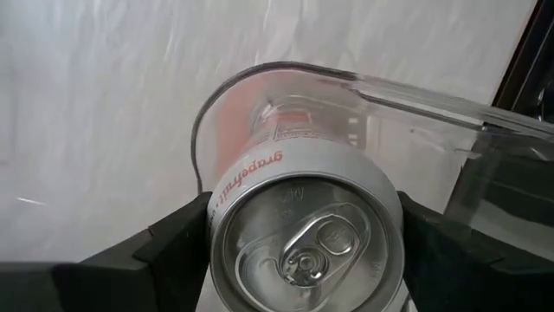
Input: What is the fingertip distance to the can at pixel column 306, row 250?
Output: About 2.8 centimeters
